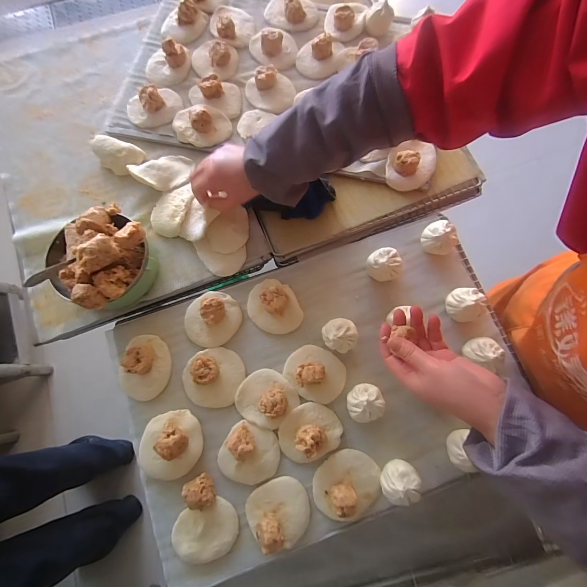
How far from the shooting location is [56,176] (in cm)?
54.9

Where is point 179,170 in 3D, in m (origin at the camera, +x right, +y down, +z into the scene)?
(-0.202, -0.219, 0.544)

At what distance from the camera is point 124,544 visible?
133.5cm

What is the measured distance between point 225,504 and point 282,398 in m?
0.170

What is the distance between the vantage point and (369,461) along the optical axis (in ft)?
1.463

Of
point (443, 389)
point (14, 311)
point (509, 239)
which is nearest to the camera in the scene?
point (443, 389)

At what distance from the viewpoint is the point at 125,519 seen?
3.409 ft

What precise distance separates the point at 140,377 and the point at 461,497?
58.8 centimetres

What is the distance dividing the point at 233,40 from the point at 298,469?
31.13 inches

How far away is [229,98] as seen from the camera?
57.7 cm

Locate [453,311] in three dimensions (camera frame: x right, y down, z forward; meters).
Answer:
(0.250, 0.029, 0.480)

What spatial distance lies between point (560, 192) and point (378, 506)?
1359mm

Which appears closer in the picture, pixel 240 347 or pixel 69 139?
pixel 240 347

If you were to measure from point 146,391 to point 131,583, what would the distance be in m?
1.286

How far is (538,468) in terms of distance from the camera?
262mm

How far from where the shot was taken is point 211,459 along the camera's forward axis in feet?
1.495

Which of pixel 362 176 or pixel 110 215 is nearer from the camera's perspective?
pixel 110 215

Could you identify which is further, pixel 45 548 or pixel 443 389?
pixel 45 548

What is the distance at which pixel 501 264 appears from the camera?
141.0 cm

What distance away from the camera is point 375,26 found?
599mm

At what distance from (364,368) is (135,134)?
58.9cm

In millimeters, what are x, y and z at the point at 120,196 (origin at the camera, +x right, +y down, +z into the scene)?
(-314, -176, 556)

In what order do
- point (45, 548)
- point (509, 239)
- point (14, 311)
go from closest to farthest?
point (45, 548) → point (14, 311) → point (509, 239)
